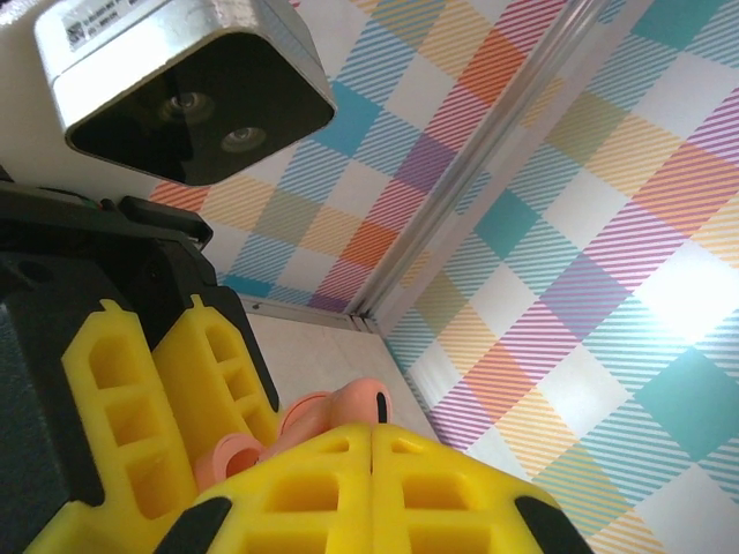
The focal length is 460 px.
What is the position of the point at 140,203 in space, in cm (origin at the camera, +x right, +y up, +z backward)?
(-6.4, 2.1, -12.8)

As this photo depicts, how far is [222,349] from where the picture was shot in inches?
4.66

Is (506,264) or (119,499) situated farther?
(506,264)

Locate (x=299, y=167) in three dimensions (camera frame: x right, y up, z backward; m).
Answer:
(-0.095, 0.164, -0.671)

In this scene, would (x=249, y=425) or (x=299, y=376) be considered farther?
(x=299, y=376)

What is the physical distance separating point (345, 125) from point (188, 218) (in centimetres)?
55.0

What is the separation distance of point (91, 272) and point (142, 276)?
2.5 centimetres

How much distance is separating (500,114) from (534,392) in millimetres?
441

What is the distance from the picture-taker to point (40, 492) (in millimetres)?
67

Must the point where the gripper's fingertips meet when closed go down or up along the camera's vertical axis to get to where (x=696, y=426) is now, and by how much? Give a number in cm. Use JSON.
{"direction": "down", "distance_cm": 12.4}

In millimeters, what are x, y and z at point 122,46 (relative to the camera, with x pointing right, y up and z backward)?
(-36, 35, -68)

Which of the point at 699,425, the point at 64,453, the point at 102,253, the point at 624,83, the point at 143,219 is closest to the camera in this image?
the point at 64,453

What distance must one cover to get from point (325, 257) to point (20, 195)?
722 millimetres

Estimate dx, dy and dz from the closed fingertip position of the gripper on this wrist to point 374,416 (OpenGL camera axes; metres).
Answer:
(0.001, 0.006, -0.003)

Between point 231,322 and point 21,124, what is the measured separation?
2.50 inches

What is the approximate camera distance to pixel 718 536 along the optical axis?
0.452 m

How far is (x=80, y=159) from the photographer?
0.105 meters

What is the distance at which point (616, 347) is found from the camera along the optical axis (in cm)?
56.0

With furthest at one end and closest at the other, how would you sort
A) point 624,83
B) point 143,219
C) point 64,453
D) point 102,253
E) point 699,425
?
point 624,83, point 699,425, point 143,219, point 102,253, point 64,453

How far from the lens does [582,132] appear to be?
0.655 meters

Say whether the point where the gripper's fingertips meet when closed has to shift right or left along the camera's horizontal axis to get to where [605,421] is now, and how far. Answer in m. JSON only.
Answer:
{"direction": "right", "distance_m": 0.294}

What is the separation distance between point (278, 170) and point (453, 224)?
1.060 feet

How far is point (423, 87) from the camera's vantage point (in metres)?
0.663

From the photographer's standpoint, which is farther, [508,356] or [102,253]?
[508,356]

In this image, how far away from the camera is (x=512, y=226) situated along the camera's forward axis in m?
0.711

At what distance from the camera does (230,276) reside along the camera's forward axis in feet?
2.472

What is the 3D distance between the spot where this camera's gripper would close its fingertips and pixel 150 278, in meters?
0.069
